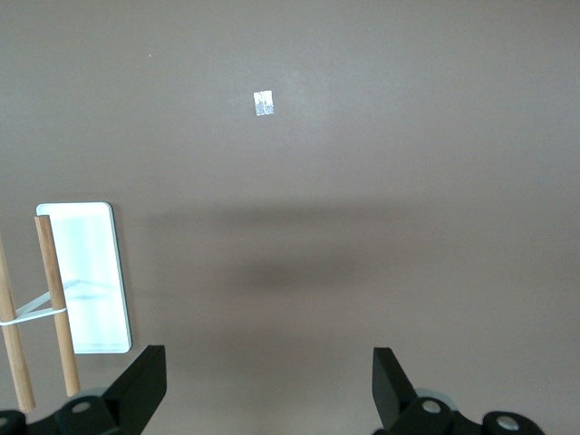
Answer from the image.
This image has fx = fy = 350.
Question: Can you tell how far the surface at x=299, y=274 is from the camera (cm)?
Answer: 52.3 cm

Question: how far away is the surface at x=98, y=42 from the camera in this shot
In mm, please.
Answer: 460 mm

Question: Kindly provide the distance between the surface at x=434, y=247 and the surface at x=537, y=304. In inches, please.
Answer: 7.4 in

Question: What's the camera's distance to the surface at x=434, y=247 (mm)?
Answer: 511 mm

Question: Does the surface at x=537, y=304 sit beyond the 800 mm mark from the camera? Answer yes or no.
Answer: No

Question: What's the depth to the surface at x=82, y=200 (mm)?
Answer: 506 mm

